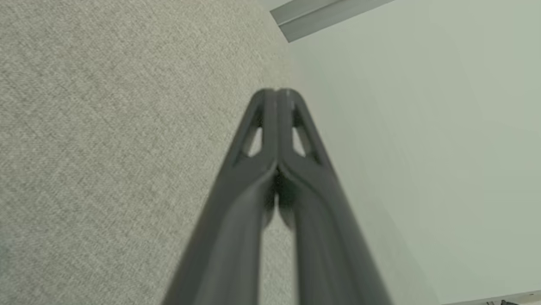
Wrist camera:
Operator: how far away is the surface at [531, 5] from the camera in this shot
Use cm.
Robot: Approximately 68.0 centimeters.
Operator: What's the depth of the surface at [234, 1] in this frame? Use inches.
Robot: The surface at [234, 1] sits about 13.9 inches away.
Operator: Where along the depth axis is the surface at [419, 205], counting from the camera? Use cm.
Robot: The camera is 105.0 centimeters from the surface at [419, 205].
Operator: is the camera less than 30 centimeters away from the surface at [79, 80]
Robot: Yep.
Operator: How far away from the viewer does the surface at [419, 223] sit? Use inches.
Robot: Roughly 43.0 inches.
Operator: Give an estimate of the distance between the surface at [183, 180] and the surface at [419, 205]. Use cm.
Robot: Straight line: 91.6 centimeters.
